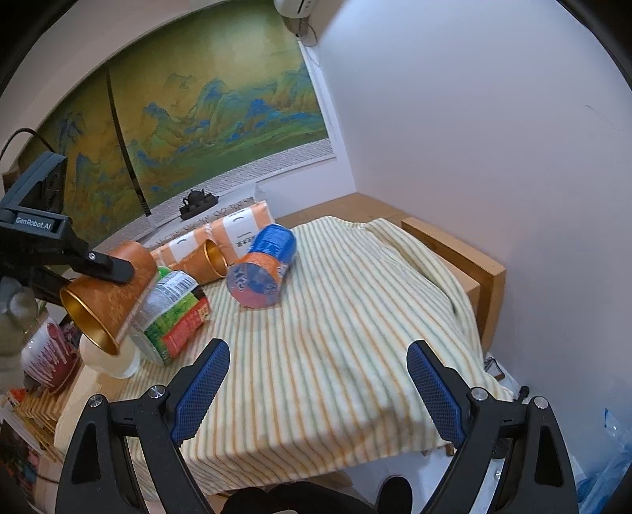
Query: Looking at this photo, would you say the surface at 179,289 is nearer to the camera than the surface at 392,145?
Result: Yes
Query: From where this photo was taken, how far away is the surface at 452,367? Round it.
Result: 6 inches
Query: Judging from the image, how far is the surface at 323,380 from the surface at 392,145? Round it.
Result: 48 inches
